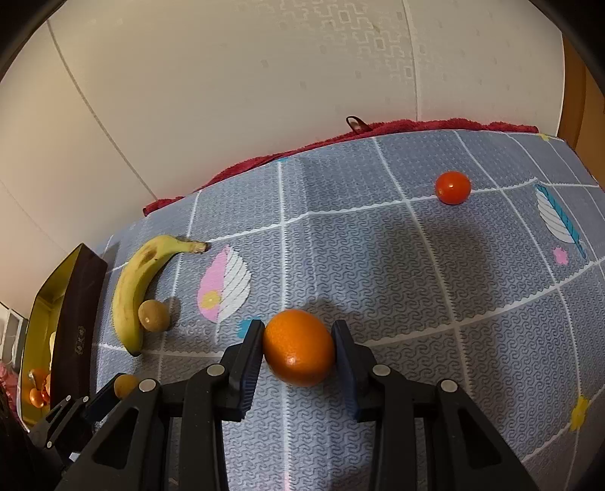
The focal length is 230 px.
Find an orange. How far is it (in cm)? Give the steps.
Location: (297, 342)
Opposite edges: (269, 365), (327, 330)
Size in the image = sqrt((327 - 269)^2 + (365 - 330)^2) = 68 px
Real size: about 3.1 cm
Distance = focal length * real size / size in the image = 230 * 3.1 / 68 = 10.5 cm
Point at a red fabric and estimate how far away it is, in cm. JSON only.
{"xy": [456, 123], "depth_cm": 20.1}
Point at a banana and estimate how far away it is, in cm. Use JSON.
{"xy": [154, 253], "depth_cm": 19.4}
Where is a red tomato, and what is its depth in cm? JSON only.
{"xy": [452, 186], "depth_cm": 13.9}
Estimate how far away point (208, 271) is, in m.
0.18
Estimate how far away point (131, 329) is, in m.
0.15
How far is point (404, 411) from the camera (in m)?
0.05
